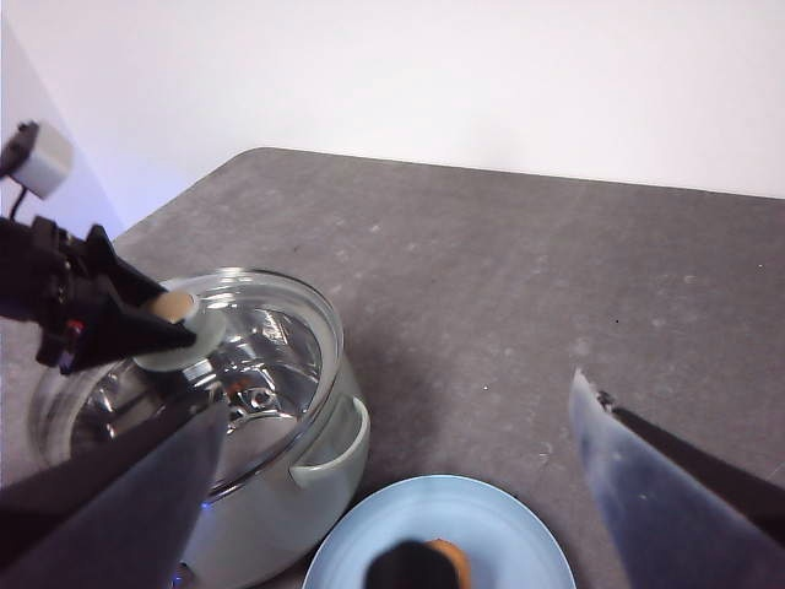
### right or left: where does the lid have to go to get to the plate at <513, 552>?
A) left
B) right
B

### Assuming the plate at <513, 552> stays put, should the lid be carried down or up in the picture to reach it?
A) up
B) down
B

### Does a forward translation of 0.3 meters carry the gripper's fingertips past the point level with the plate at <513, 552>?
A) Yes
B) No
A

